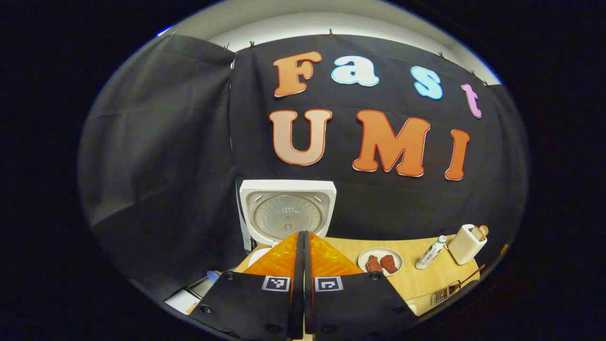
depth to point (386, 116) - 551 millimetres.
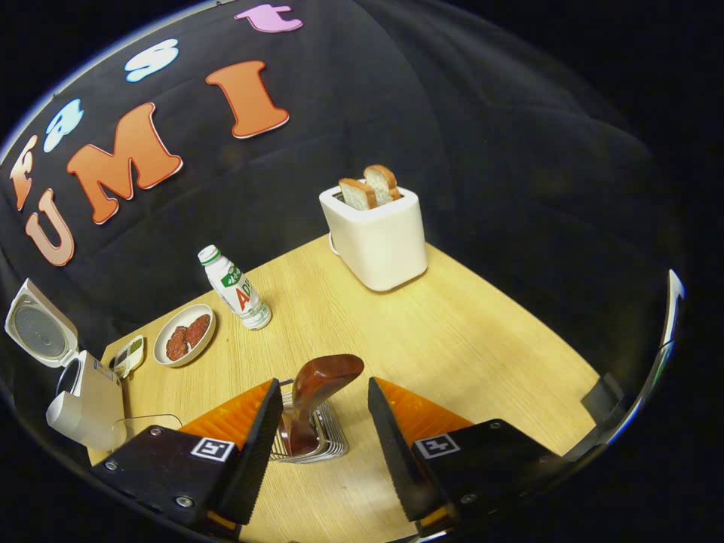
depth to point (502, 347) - 262 millimetres.
